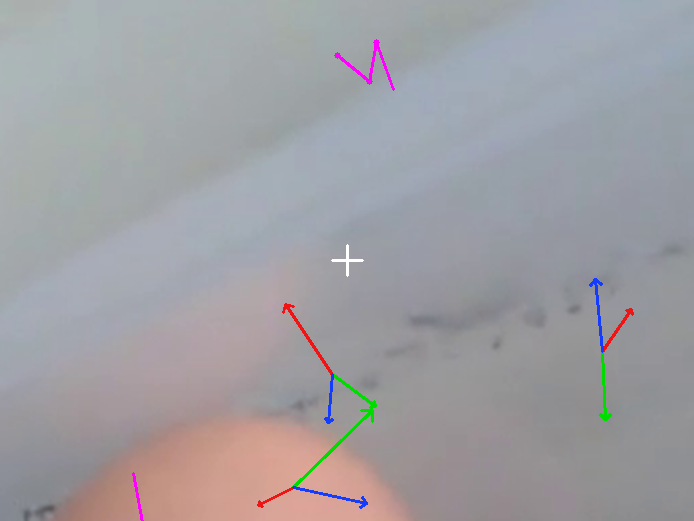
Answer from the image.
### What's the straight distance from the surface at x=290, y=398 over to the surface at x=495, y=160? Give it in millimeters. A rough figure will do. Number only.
33

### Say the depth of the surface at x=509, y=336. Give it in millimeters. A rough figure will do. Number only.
137

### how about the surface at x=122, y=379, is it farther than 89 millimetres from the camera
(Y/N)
Y.

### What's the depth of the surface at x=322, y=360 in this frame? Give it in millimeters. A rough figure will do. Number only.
144

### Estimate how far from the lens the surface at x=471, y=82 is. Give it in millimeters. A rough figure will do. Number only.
141

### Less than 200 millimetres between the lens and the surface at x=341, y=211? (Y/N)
Y.

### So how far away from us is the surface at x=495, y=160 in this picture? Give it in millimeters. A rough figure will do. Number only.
139

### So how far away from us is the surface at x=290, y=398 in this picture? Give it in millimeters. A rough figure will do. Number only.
145

